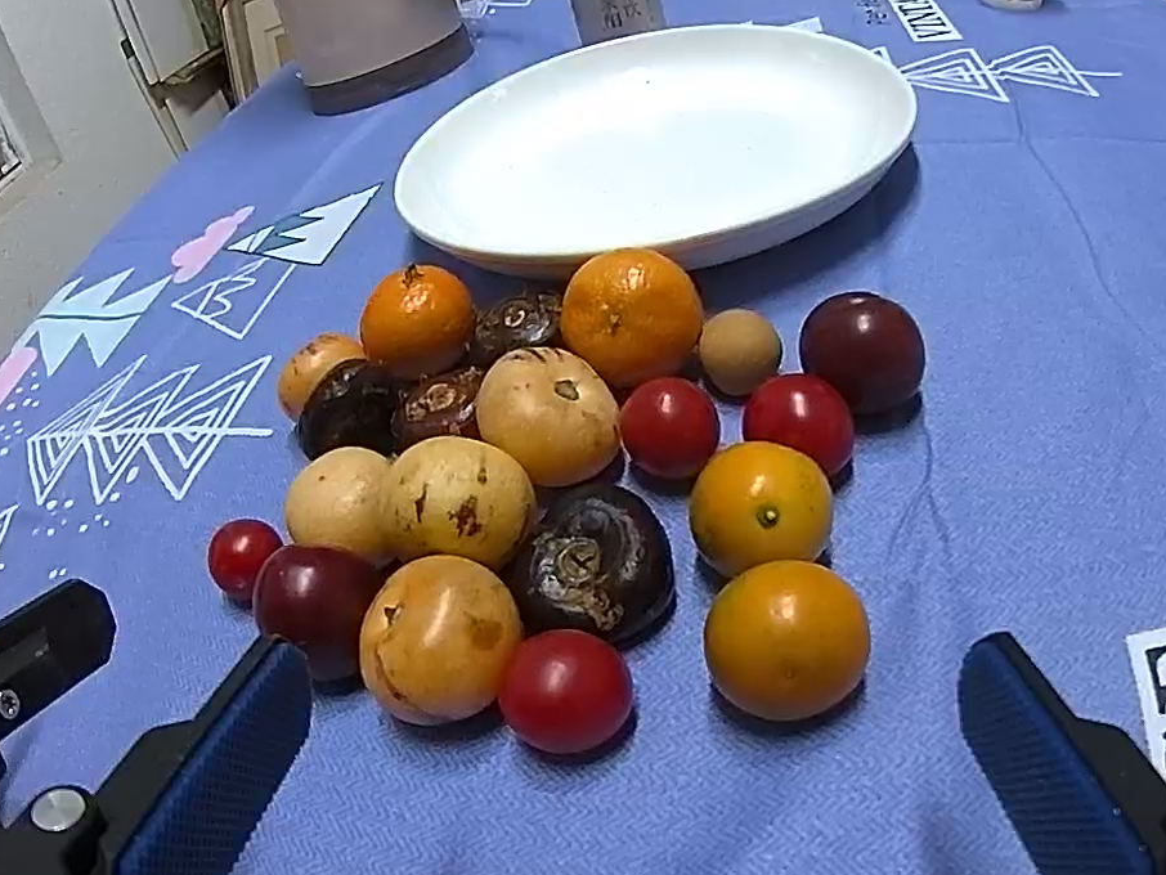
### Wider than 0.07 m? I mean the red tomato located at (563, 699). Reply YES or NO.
NO

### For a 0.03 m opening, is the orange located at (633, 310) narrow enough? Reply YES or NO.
NO

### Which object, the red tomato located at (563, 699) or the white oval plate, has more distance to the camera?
the white oval plate

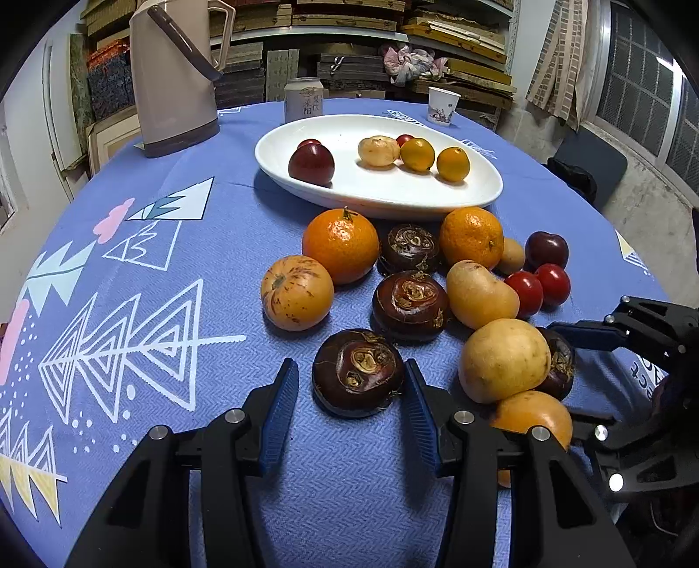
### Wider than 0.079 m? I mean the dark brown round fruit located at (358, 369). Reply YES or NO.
NO

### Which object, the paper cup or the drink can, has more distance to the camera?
the paper cup

